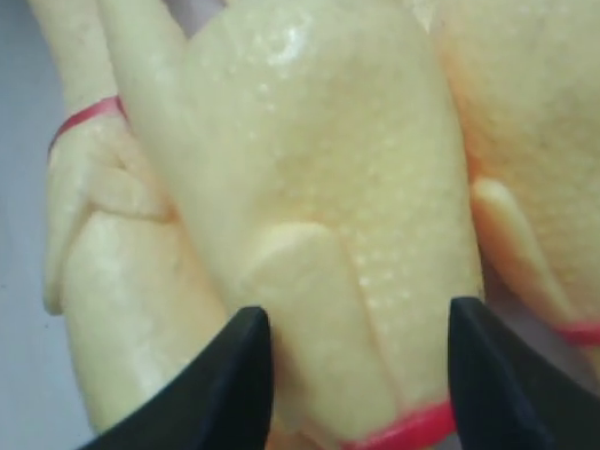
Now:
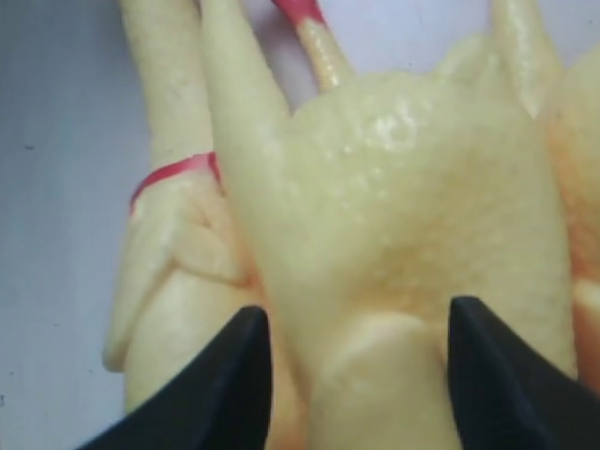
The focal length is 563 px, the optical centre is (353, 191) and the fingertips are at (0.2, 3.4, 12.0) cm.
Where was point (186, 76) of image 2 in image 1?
[86, 20]
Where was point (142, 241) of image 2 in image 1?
[58, 186]
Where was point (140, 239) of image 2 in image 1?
[56, 185]
